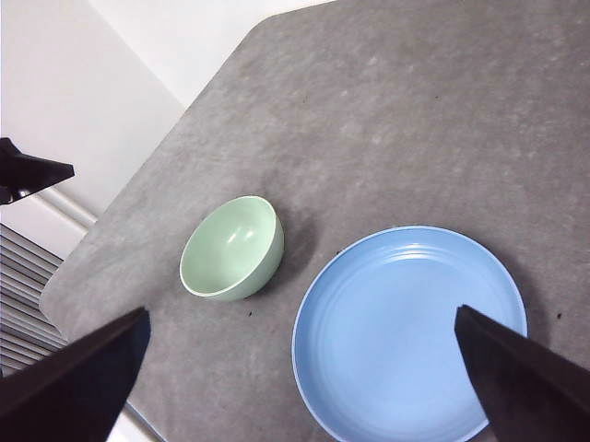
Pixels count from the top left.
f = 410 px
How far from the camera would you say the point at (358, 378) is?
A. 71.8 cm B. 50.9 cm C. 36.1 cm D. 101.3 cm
C.
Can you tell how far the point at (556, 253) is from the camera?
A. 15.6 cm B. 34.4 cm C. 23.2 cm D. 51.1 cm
B.
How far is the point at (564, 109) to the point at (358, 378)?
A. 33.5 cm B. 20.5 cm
A.
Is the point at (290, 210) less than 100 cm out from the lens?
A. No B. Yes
B.
